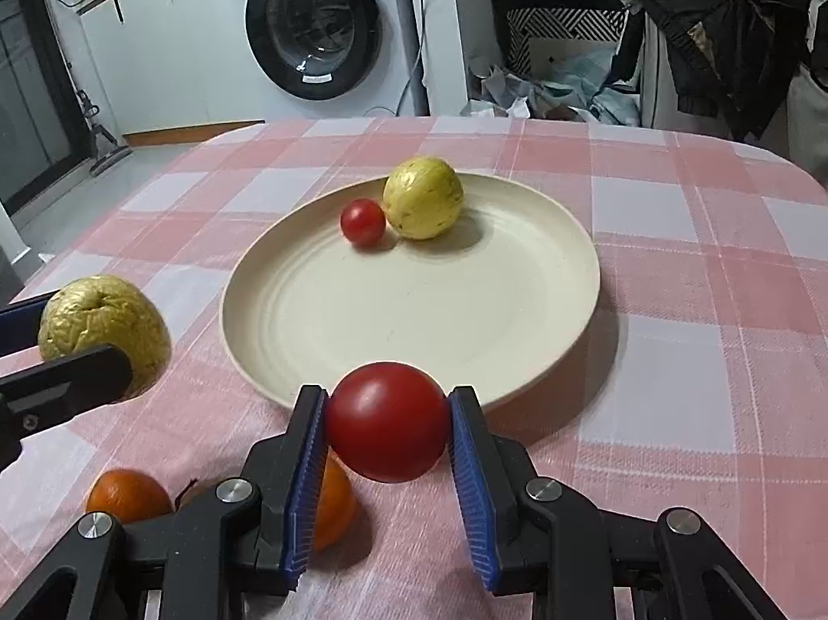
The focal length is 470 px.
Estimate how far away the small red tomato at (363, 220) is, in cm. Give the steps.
True span ~ 3.0 cm
Endpoints: (363, 198), (363, 246)
Span in pixels = 246 - 198 = 48 px
Depth = focal length * true span / span in pixels = 470 * 3.0 / 48 = 29.4 cm
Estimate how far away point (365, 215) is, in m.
0.280
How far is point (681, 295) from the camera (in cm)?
21.6
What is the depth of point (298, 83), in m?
1.356
